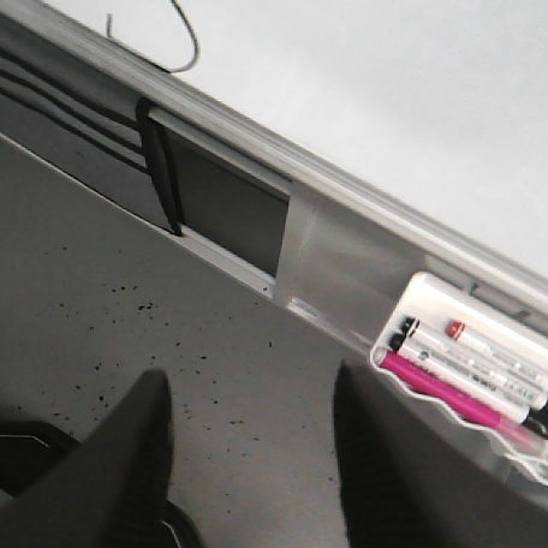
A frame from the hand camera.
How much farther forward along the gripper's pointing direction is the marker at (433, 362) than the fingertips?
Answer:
about 27.5 cm
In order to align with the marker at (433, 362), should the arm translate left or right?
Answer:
right
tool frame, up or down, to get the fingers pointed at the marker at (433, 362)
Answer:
down
